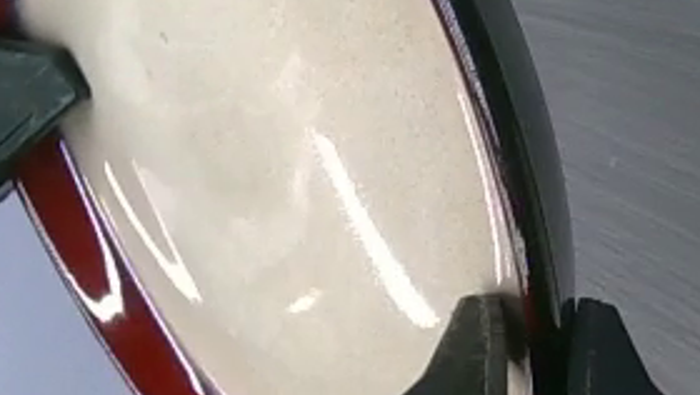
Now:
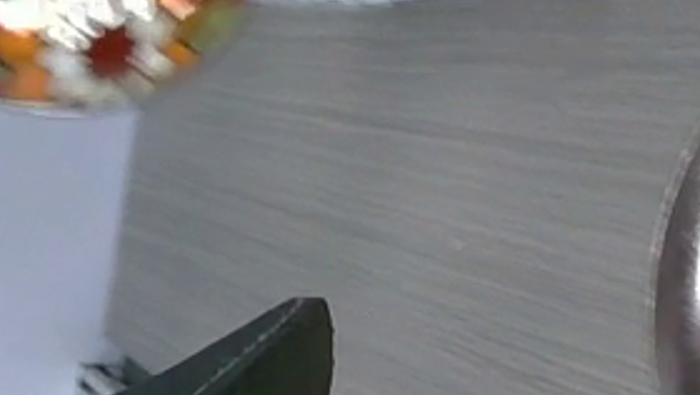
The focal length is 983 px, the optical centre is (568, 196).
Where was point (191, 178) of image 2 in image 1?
hidden
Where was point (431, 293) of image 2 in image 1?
[583, 215]
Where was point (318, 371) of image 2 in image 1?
on the gripper
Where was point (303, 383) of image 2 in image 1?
on the gripper
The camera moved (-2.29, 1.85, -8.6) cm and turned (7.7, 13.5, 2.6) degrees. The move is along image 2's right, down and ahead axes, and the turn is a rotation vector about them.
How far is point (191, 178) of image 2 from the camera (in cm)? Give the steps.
Same point in image 1: hidden, so can't triangulate
Depth by eye ≈ 74.4 cm
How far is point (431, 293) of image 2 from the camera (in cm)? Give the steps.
Same point in image 1: (583, 215)
Lens distortion: small
With the camera's turn undone = (583, 215) rotated by (-7.7, -13.5, -2.6) degrees = (350, 356)
Parallax in x = 350 − 431 = -81 px
Pixels from centre = 350 − 568 = -218 px
Depth = (focal length × move right − pixels from centre × move ahead) / parallax = (983 × (-2.29) − (-218) × (-8.6)) / (-81) = (-2251.07 − 1874.8) / (-81) = -4125.87 / (-81) = 50.9 cm
